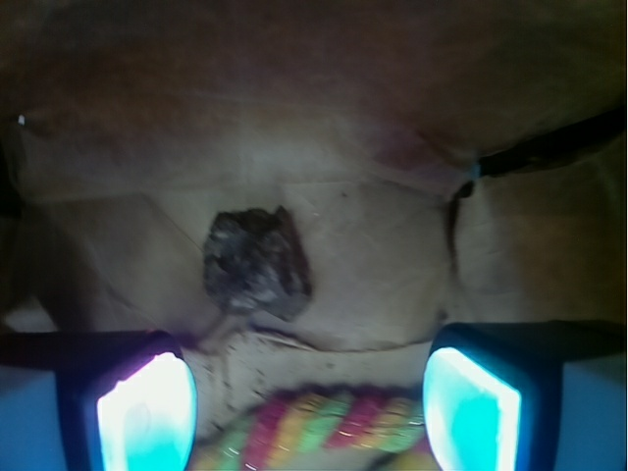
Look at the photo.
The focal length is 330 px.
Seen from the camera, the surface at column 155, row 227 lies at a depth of 111 mm.
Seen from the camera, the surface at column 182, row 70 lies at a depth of 82 mm.
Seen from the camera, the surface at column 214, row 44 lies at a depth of 74 mm.
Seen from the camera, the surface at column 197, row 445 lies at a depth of 105 mm.
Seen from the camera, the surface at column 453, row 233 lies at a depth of 114 mm.
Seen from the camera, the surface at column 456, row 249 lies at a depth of 113 mm.
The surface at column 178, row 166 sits 109 mm from the camera.
